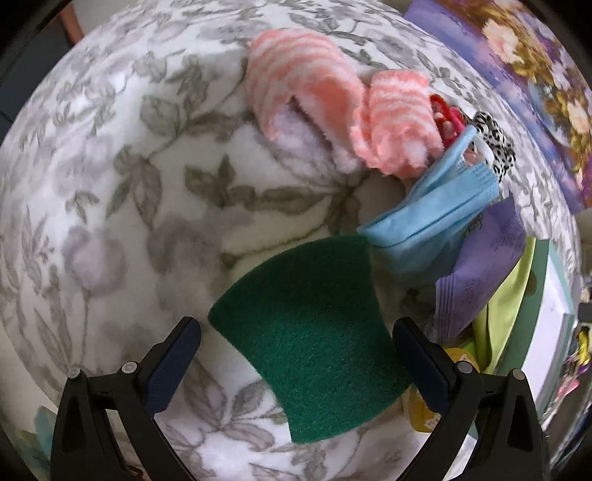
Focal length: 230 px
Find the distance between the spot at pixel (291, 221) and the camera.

Roughly 119 mm.

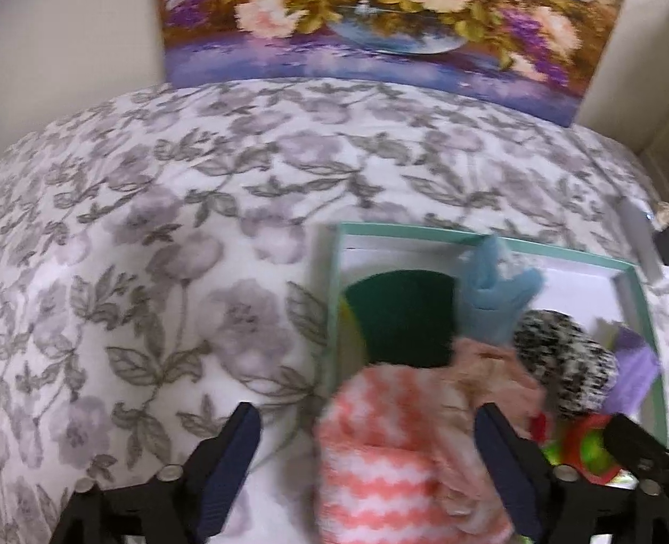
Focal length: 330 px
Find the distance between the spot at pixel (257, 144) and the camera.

Roughly 284 mm.

